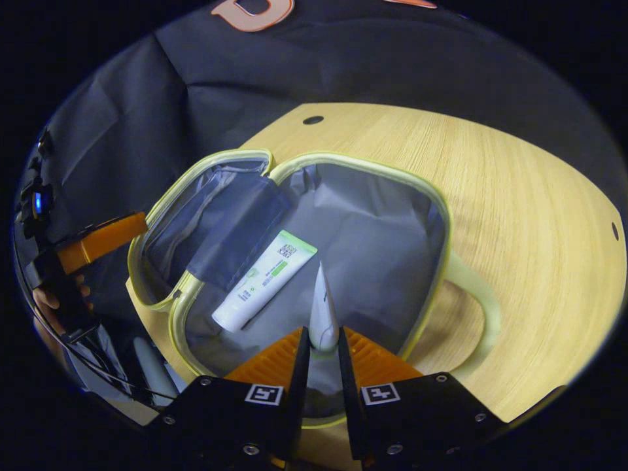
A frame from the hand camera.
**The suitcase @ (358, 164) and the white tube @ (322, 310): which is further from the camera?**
suitcase

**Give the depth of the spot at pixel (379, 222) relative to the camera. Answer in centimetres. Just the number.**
24

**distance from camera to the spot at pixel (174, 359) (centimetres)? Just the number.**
23

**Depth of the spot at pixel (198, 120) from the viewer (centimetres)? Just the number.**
54

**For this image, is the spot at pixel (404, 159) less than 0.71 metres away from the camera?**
Yep.

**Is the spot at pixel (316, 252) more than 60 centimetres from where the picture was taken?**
Nope.

